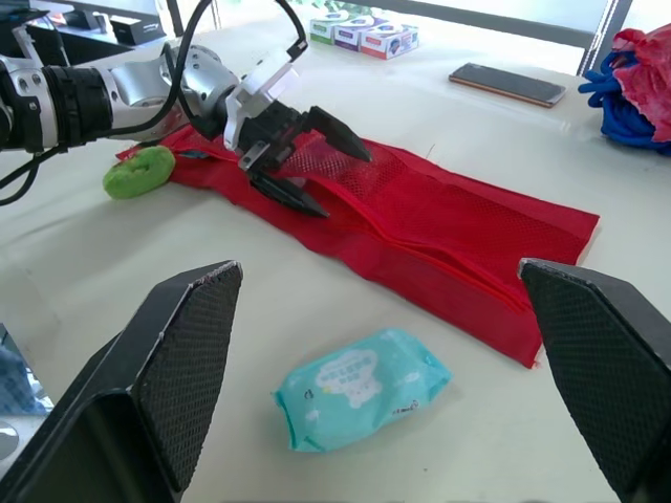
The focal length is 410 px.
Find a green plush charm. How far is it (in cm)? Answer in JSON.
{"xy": [145, 172], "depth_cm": 40.7}
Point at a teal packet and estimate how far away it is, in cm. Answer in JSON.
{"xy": [369, 385], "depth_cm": 23.7}
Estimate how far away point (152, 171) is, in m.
0.410
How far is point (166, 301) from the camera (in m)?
0.072
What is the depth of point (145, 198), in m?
0.412
